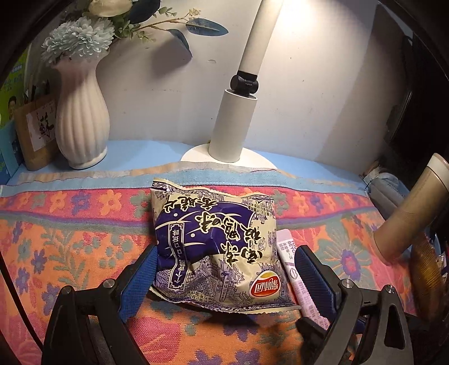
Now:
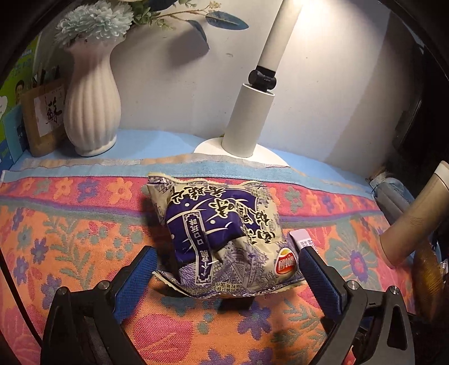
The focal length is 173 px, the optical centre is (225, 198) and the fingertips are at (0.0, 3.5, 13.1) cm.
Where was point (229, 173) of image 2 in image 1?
[213, 180]
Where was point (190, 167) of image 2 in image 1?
[177, 176]
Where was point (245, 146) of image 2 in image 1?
[231, 152]
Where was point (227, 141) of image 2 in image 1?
[214, 147]
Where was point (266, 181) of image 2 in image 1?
[250, 185]
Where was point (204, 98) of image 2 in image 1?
[189, 106]
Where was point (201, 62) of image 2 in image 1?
[184, 70]
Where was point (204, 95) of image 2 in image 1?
[189, 103]
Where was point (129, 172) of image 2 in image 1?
[118, 184]
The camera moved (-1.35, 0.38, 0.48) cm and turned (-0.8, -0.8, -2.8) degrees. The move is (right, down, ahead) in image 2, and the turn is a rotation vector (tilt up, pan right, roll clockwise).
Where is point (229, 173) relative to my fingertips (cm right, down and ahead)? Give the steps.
Match in image 1: (213, 180)
Lens distortion: small
Without the rotation = (213, 180) rotated by (0.8, 0.8, 2.8) degrees = (216, 177)
Disparity in x = 216 - 229 = -13 px
Pixels from centre = 216 - 225 = -9 px
Depth = (focal length * move right - pixels from centre * move ahead) / disparity = (173 * (-1.35) - (-9) * 0.48) / (-13) = (-233.55 - (-4.32)) / (-13) = -229.23 / (-13) = 17.6 cm
Right of the camera = (x - centre x) * depth / focal length = (229 - 225) * 17.6 / 173 = 0.4 cm
Down from the camera = (y - centre y) * depth / focal length = (173 - 198) * 17.6 / 173 = -2.5 cm
Offset = (right, down, depth) - fingertips = (0.4, -2.5, 17.6) - (0.0, 3.5, 13.1) = (0.4, -6.0, 4.5) cm
If I closed now, would that point be between the fingertips? no
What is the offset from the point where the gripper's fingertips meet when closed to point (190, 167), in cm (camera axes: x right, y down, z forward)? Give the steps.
Match in image 1: (177, 176)
Lens distortion: too large to triangulate
Depth by eye ~ 18.3 cm
Right of the camera = (x - centre x) * depth / focal length = (190 - 225) * 18.3 / 173 = -3.7 cm
Down from the camera = (y - centre y) * depth / focal length = (167 - 198) * 18.3 / 173 = -3.3 cm
Offset = (right, down, depth) - fingertips = (-3.7, -3.3, 18.3) - (0.0, 3.5, 13.1) = (-3.7, -6.8, 5.2) cm
If I closed now, would that point be between the fingertips? no
